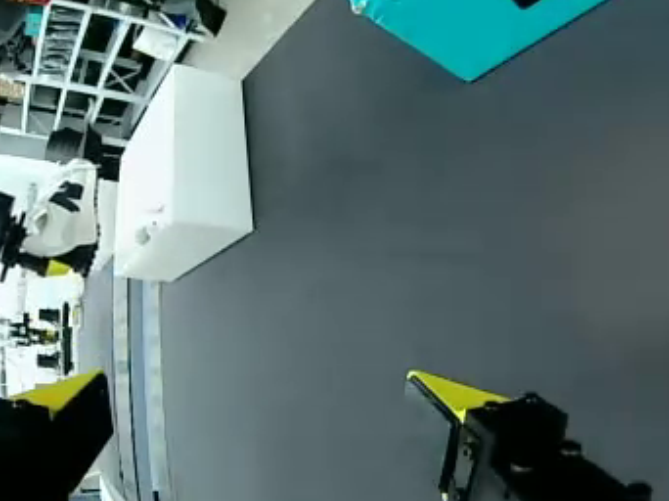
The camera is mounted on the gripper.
**Question:** When you look at this photo, can you tell me which of the two, the point at x=360, y=458 or the white shoebox @ x=190, y=181, is positioned farther away from the camera that took it?
**Answer:** white shoebox @ x=190, y=181

**Question:** How far would I have to move to get from the white shoebox @ x=190, y=181 to the point at x=351, y=210 in a straight line in mm? Digits only.
**Answer:** 261

**Question:** Camera-wise, the point at x=308, y=274 or the point at x=378, y=325, which is closer?
**Answer:** point at x=378, y=325

